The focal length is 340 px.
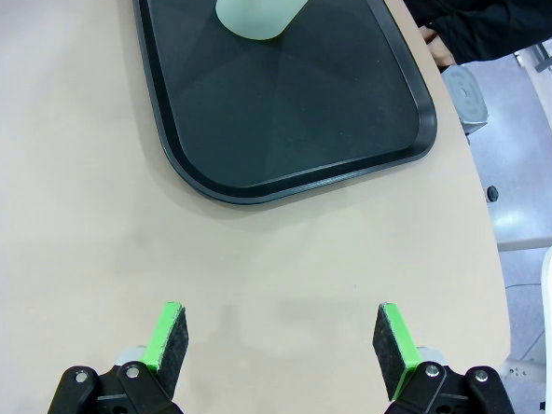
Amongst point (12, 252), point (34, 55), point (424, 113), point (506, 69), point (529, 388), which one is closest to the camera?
point (12, 252)

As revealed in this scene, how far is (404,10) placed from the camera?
1.148ft

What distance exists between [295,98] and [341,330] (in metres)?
0.193

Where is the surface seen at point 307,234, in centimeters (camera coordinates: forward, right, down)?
(25.6, 2.4, 2.1)

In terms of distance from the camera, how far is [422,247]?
0.292 meters

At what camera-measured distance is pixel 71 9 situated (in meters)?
0.219

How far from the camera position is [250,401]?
222 millimetres

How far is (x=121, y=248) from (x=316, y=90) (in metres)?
0.201

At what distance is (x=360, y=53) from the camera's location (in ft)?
1.000

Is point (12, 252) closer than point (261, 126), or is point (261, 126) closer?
point (12, 252)

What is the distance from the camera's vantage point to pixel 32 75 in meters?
0.202

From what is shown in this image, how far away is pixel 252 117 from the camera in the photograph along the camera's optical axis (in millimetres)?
253

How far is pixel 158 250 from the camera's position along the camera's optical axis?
220mm

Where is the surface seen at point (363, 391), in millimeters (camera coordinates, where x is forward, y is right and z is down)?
(252, 75, 157)

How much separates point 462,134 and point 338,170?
18.4cm

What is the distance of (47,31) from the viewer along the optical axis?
0.688ft

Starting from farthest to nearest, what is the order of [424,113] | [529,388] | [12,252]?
1. [529,388]
2. [424,113]
3. [12,252]

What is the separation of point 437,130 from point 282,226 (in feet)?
0.684

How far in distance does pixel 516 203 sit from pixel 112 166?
77.26 inches

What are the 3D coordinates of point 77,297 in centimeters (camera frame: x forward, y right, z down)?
(19.5, -13.5, 6.1)

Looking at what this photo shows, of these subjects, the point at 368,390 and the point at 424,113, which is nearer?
the point at 368,390

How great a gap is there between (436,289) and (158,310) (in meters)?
0.248
